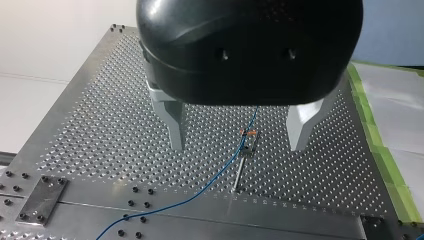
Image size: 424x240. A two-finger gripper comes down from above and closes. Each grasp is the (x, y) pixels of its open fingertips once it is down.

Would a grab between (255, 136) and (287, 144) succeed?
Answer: No

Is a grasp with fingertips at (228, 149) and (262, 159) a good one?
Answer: No

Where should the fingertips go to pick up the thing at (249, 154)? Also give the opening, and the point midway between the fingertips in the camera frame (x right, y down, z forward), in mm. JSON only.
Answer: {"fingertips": [[232, 139], [264, 149]], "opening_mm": 59, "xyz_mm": [58, 27, 534]}

